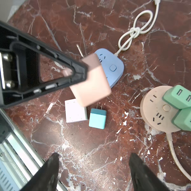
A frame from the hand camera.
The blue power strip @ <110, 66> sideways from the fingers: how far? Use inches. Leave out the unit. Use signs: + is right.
+2.0

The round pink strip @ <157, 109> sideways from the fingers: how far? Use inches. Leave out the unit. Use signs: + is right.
+6.0

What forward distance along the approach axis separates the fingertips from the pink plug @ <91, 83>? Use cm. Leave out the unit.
4.8

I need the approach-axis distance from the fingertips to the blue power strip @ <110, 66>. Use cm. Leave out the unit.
22.9

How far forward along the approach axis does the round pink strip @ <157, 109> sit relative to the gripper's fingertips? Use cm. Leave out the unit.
14.7

